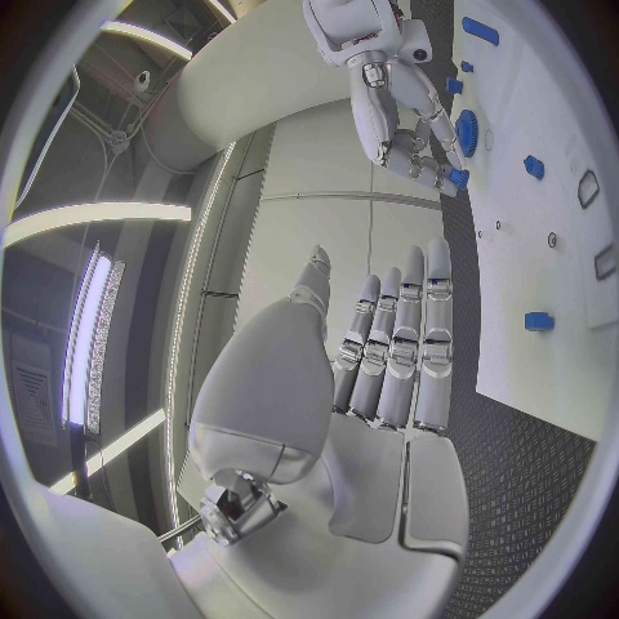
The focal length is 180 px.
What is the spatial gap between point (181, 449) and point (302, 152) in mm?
2216

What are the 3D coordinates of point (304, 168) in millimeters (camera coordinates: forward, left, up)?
(969, 46, 711)

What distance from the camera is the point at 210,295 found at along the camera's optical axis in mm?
1398

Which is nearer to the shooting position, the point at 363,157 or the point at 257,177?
the point at 363,157

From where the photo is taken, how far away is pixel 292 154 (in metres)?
1.005

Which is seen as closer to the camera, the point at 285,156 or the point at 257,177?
the point at 285,156

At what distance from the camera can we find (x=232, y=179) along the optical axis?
56.02 inches

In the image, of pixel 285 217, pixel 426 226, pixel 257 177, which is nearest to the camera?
pixel 426 226

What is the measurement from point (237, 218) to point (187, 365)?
3.664 feet

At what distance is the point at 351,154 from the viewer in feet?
2.901

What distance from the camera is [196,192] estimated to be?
109.8 cm

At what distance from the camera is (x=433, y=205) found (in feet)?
2.439

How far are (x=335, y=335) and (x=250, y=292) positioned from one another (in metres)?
0.541

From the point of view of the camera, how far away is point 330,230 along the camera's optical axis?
2.950ft

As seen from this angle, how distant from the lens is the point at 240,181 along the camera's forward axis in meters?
1.434

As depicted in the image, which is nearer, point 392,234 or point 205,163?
point 392,234

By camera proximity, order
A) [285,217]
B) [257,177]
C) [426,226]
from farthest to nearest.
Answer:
[257,177] → [285,217] → [426,226]

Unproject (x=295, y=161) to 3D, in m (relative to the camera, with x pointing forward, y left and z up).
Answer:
(0.992, 0.107, 0.773)

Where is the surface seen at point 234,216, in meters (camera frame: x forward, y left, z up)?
(1.410, 0.703, 0.678)

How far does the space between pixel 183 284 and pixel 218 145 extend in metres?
0.880

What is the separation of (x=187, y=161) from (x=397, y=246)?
1647mm

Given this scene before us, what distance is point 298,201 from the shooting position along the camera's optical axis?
0.967 metres

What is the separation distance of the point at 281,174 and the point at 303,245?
18.17 inches
